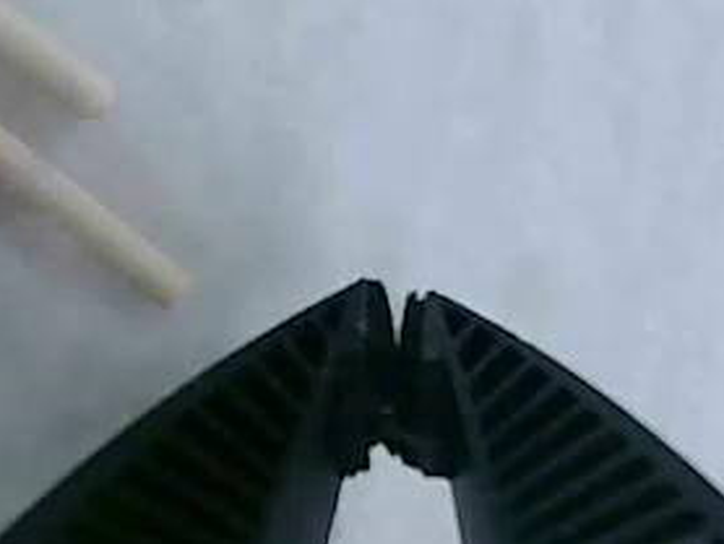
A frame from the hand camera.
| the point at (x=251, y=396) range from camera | 11.9 centimeters |
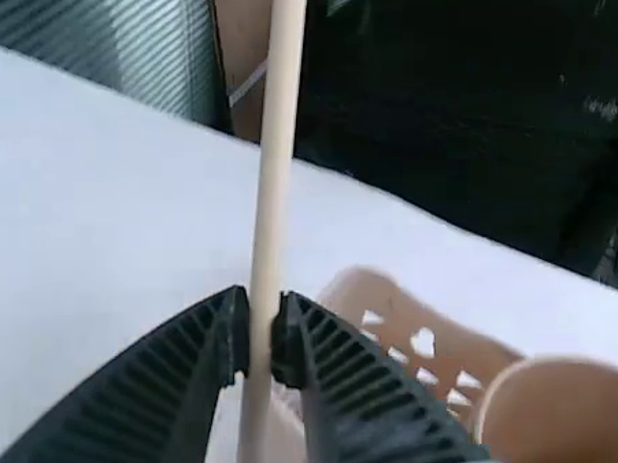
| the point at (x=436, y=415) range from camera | 9.4 centimeters |
